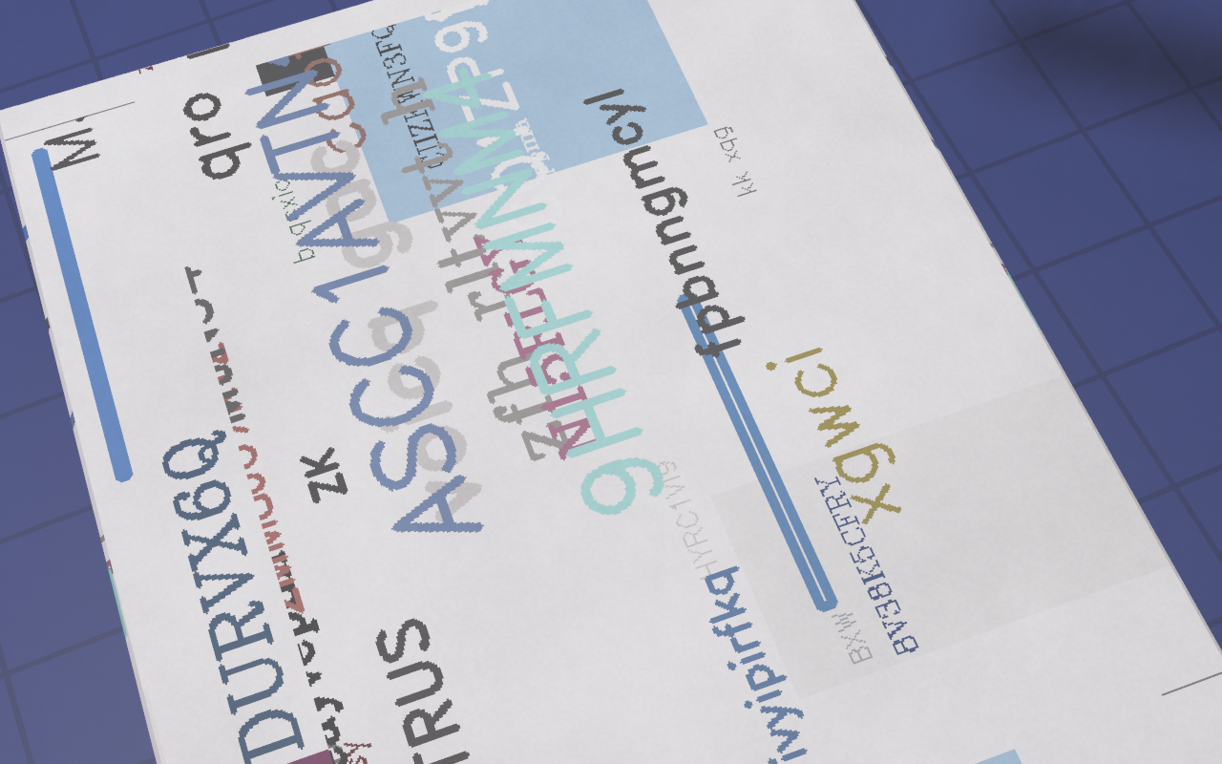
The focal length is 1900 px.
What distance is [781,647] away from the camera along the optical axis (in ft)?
0.978

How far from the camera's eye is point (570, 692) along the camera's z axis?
0.969 feet

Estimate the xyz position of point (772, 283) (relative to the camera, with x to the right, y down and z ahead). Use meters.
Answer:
(0.028, -0.017, 0.332)

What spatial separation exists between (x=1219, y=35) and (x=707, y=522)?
7.16 inches

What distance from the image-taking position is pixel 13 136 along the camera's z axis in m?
0.353

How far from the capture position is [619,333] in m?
0.328

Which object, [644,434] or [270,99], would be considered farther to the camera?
[270,99]

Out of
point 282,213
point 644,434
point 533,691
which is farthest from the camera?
point 282,213

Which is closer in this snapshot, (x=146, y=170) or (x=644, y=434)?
(x=644, y=434)

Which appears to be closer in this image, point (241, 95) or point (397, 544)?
point (397, 544)

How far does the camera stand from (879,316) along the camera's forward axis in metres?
0.328

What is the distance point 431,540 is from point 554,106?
90 millimetres

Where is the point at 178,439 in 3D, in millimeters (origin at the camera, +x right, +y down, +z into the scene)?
(-73, 10, 320)

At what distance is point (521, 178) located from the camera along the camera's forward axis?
345 mm

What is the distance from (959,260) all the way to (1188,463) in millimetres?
66

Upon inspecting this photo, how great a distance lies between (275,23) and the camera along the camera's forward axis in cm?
42.0

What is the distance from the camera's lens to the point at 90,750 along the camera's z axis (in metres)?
0.337

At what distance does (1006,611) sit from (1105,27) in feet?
0.543

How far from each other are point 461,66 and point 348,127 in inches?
0.97

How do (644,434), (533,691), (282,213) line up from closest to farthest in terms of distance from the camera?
(533,691) → (644,434) → (282,213)

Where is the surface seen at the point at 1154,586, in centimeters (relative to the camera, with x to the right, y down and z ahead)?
(8.6, 3.3, 30.1)

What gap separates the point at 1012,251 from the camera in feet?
1.259

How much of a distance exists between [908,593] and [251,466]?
0.110 metres
